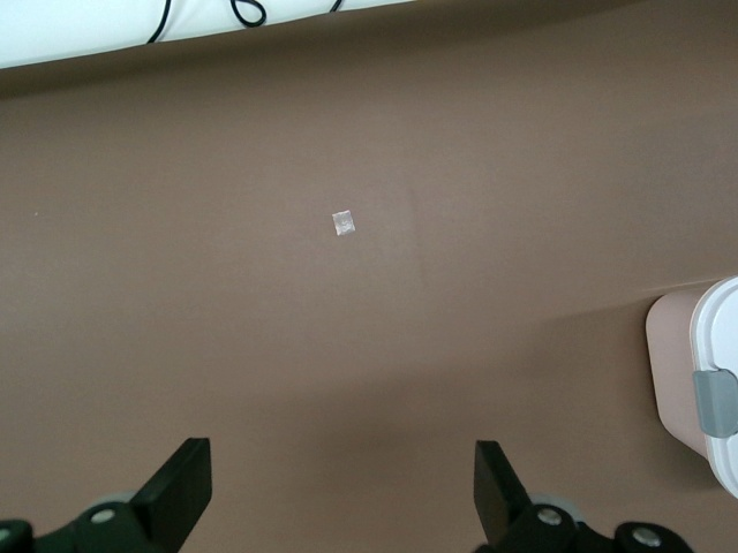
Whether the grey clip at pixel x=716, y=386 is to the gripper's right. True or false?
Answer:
true
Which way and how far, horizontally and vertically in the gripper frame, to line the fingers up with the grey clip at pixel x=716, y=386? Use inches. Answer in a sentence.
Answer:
The alignment correction needed for the grey clip at pixel x=716, y=386 in the gripper's frame is 13.5 in right and 2.5 in down.
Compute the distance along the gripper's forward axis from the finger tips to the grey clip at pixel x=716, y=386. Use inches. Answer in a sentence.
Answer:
The approach depth from the fingertips to the grey clip at pixel x=716, y=386 is about 10.3 in.
